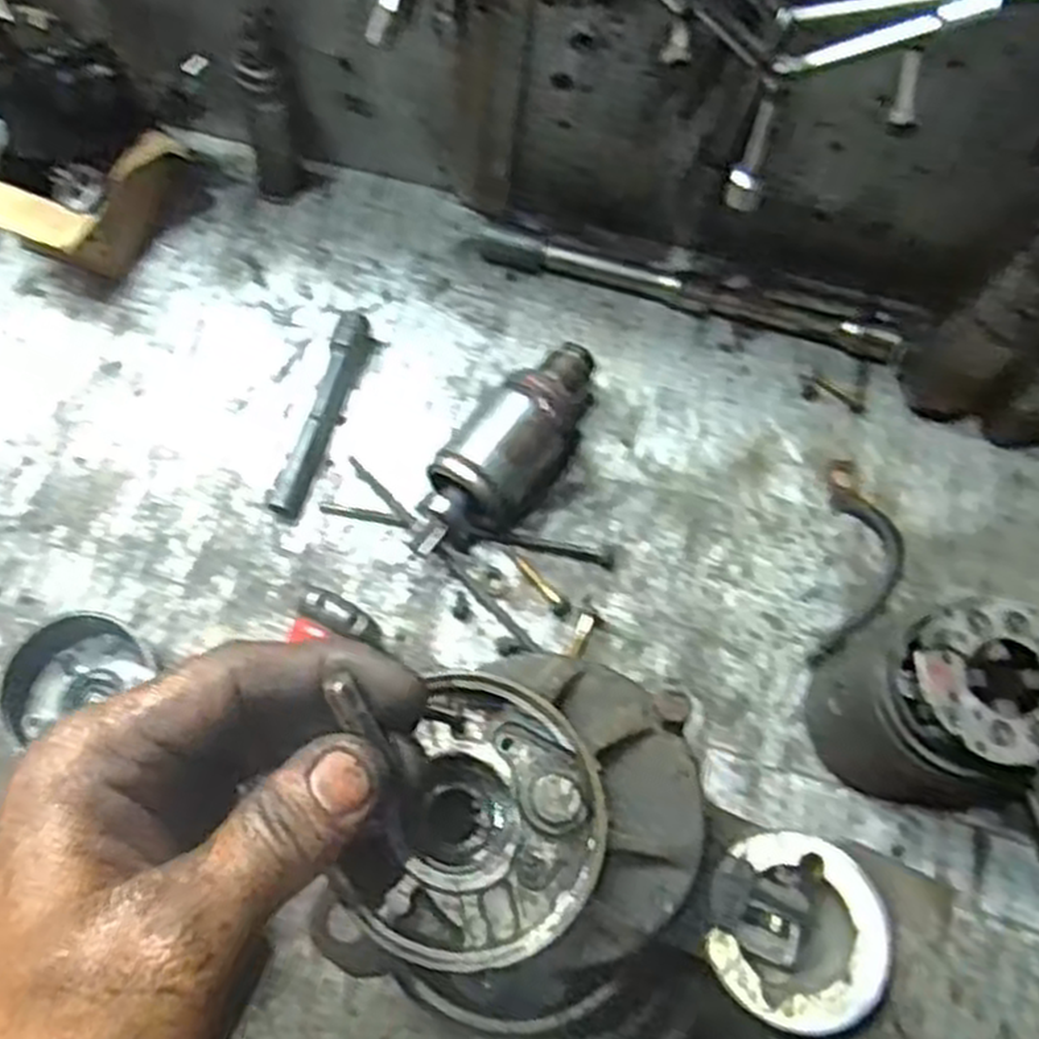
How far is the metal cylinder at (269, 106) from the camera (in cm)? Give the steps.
Edges: (248, 14), (287, 202)
True size ≈ 11.4 cm
Apparent size = sqrt((287 - 248)^2 + (202 - 14)^2) = 192 px
Focal length ≈ 980 px
Distance from the camera = focal length * true size / apparent size = 980 * 11.4 / 192 = 58.2 cm
